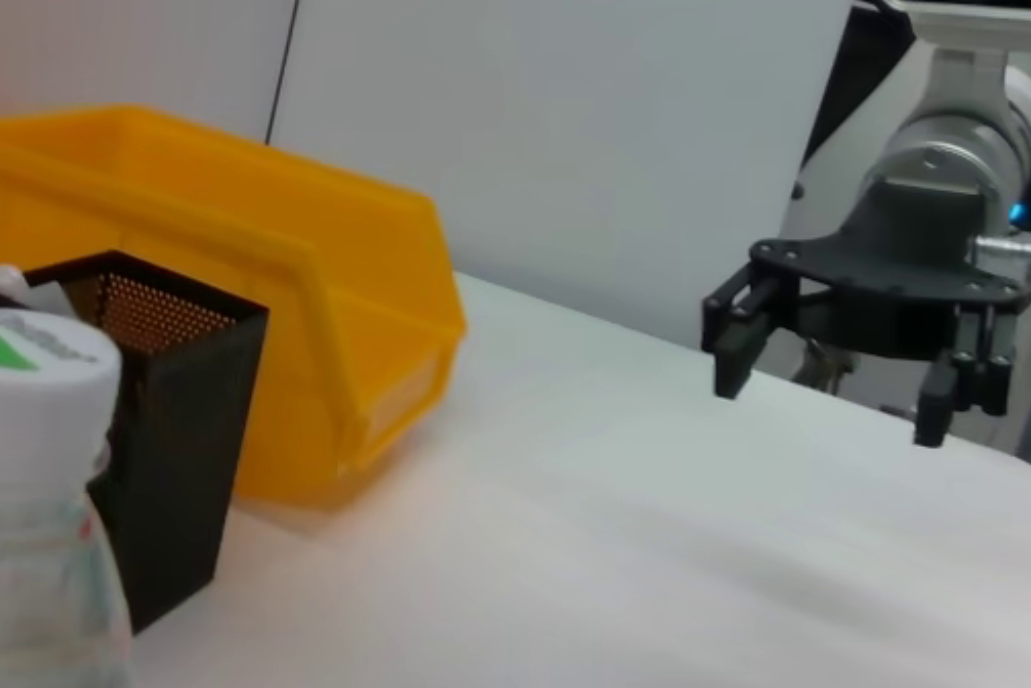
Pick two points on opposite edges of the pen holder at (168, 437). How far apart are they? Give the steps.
Actual span ≈ 11.0 cm
Edges: (136, 259), (220, 545)
Apparent span = sqrt((220 - 136)^2 + (545 - 259)^2) = 298 px
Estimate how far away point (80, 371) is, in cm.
19.8
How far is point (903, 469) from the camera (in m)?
0.754
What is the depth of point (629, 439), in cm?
70.0
